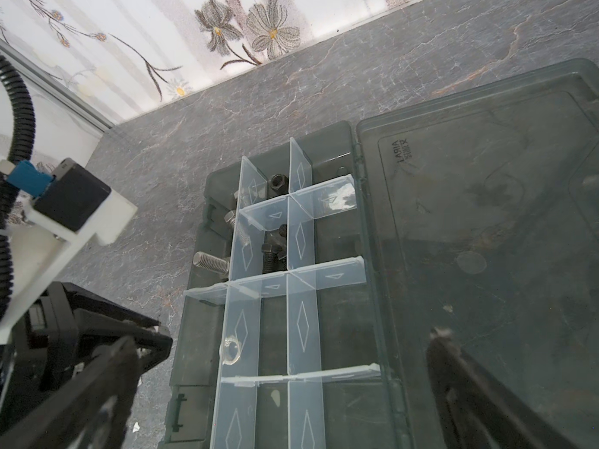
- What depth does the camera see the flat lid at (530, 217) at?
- 22.5 cm
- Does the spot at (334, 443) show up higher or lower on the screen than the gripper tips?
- lower
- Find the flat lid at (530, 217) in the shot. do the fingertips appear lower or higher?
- lower
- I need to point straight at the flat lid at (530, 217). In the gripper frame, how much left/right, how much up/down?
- right 19.4 cm / down 3.1 cm
